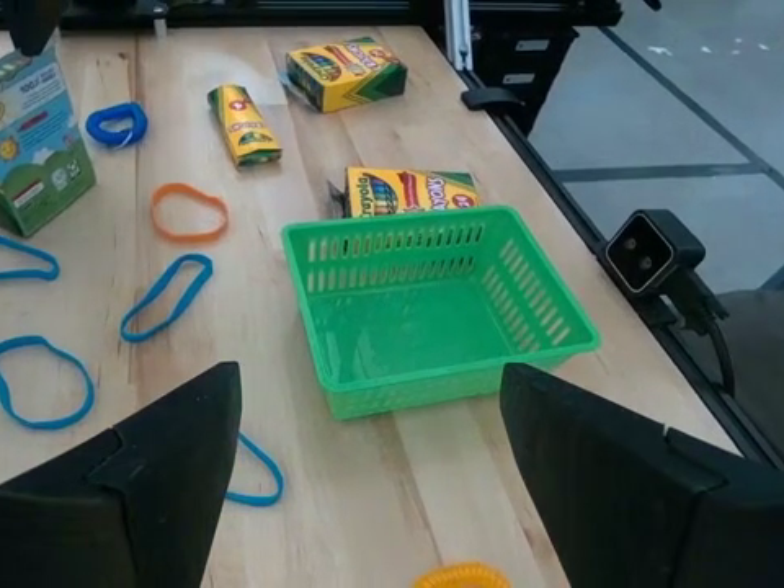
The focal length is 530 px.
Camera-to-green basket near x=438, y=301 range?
35.6 cm
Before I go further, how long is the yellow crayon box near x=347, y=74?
10.7 cm
